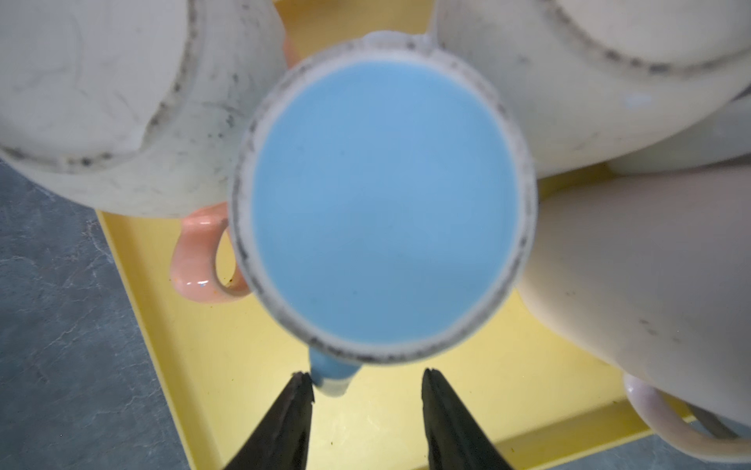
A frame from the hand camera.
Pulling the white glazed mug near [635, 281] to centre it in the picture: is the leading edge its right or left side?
Left.
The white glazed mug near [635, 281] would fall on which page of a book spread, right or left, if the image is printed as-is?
Right.
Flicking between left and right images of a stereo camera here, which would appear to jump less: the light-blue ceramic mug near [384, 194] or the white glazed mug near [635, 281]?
The white glazed mug.
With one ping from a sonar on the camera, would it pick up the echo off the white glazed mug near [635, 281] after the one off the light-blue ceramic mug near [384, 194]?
Yes.
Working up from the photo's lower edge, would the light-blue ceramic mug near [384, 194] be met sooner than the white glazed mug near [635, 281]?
No.
